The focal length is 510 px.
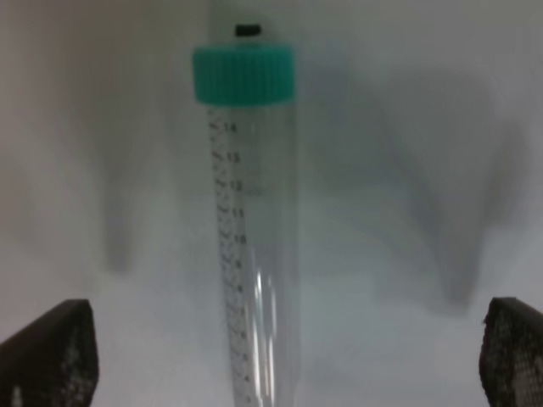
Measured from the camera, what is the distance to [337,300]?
13.5 centimetres

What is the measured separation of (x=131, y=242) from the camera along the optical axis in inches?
5.20

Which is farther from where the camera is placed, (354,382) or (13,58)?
(354,382)

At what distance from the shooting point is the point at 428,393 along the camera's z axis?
14.3 centimetres

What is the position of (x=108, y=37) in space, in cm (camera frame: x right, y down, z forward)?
(-3.7, -3.8, 11.7)

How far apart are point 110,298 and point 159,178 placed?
3.6cm

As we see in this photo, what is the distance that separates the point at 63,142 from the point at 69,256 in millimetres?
30

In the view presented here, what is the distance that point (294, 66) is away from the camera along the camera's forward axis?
0.386ft

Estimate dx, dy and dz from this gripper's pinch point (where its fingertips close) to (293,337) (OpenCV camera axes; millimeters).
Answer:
(2, 5, 19)

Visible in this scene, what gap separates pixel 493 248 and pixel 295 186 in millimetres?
52

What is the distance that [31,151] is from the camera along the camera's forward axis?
4.95 inches

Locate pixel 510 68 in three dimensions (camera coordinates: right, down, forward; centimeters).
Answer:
(5.4, -3.1, 11.6)

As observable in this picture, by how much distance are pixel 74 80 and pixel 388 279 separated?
0.091m

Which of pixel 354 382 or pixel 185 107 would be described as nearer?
pixel 185 107

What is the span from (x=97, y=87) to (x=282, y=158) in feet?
0.152

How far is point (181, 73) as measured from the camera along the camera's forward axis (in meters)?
0.119

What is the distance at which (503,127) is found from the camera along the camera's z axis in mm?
120

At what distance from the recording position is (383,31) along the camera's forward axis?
0.115 metres

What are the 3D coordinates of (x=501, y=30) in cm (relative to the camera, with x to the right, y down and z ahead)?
(5.1, -3.9, 11.4)

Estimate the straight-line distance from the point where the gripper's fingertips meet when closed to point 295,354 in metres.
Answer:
0.023

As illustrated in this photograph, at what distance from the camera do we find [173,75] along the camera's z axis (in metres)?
0.119

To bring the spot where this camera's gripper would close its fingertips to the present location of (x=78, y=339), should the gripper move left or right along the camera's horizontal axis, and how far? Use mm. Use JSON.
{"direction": "left", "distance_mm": 44}
